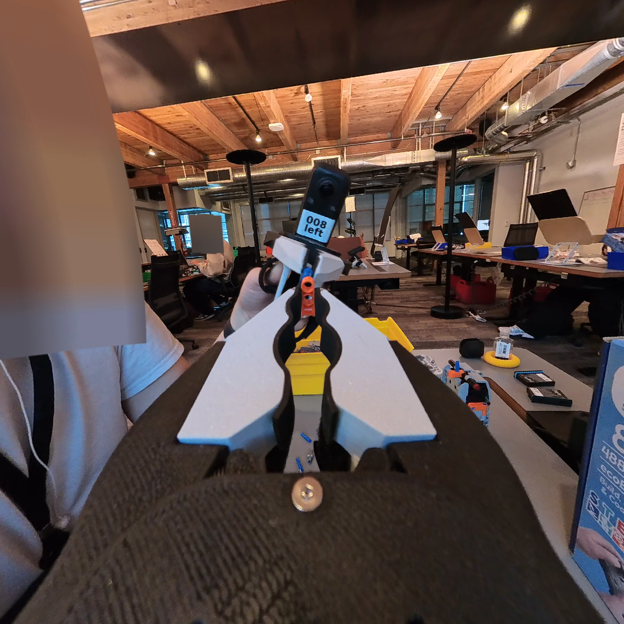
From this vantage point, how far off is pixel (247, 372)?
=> 8.2 cm, roughly.
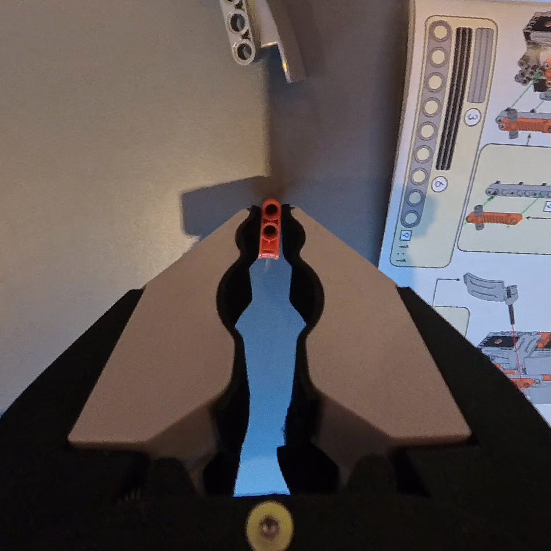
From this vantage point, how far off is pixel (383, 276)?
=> 10.0 cm, roughly.
